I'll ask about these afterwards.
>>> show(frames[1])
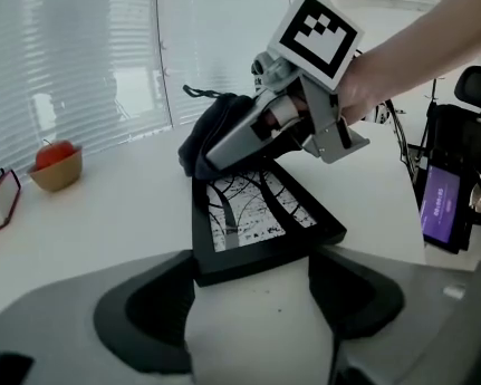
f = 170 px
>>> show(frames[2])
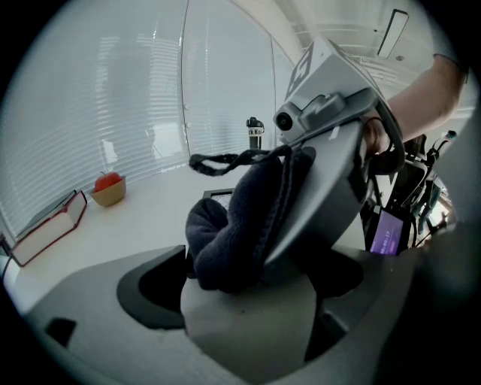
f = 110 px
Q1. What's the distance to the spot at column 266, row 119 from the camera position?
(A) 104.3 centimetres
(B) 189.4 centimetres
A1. A

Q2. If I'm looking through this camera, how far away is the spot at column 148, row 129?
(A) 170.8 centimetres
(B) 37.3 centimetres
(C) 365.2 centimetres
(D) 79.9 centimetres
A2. B

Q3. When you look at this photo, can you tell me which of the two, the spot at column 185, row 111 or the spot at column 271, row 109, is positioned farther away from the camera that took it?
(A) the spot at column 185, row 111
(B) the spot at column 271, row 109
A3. B

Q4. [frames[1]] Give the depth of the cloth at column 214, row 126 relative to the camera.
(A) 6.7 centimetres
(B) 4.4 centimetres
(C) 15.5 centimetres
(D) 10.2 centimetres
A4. C

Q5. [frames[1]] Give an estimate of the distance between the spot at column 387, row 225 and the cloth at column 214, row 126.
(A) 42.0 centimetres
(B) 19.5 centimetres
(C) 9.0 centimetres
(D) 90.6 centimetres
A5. B

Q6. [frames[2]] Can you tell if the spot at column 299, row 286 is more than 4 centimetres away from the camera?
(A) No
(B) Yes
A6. B

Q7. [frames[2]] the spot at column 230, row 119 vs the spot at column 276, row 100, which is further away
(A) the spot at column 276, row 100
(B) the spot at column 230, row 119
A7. A

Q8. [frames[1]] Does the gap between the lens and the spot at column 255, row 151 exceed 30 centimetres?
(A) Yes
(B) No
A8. B

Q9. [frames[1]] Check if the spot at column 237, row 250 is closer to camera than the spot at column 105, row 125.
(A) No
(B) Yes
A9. B

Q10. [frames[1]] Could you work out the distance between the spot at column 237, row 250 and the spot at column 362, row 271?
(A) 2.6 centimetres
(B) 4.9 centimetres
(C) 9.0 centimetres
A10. C

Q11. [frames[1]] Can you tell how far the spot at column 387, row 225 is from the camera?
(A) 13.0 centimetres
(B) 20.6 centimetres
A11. A

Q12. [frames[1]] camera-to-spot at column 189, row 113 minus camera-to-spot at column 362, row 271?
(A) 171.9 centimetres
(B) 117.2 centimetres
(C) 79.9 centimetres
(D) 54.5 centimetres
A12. D

